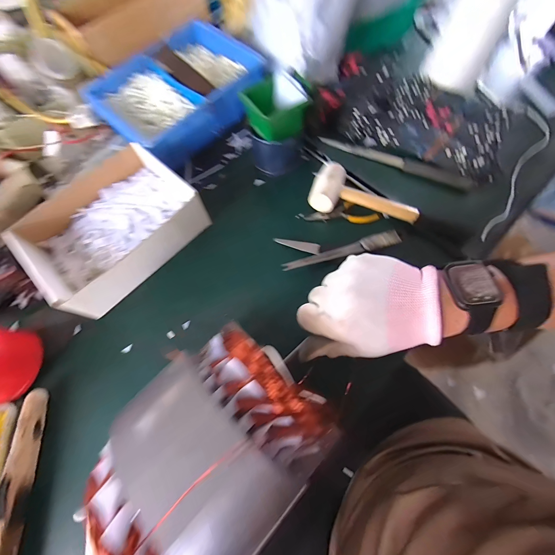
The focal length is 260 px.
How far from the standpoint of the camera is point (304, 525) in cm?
39.2

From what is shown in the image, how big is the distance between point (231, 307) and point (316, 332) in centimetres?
29.8

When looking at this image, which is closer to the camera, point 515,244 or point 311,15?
point 311,15

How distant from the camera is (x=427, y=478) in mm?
327

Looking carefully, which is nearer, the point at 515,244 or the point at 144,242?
the point at 144,242

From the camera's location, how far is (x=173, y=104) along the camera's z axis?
499 mm

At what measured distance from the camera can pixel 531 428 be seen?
3.402 ft

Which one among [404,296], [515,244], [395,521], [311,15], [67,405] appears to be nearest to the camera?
[404,296]

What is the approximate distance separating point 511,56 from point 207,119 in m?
0.698

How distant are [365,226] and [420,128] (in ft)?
0.705

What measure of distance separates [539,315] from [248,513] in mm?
262

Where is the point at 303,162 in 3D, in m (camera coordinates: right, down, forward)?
(0.051, -0.226, 0.503)

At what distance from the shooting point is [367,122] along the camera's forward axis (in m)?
0.486

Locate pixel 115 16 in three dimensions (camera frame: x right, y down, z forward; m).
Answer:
(-0.303, -0.488, 0.480)

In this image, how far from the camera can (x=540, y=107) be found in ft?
1.710

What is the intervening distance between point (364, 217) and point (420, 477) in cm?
37.9

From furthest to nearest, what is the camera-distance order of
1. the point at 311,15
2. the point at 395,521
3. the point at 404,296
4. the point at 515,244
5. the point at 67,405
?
the point at 515,244 → the point at 311,15 → the point at 67,405 → the point at 395,521 → the point at 404,296

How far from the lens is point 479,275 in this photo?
0.213 metres

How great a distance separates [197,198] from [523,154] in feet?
1.934

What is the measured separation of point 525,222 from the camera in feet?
2.509

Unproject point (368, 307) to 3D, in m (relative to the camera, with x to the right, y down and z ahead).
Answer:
(0.076, 0.026, 0.216)

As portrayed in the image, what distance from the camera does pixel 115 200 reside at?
0.440 metres

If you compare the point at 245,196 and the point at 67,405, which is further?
the point at 245,196
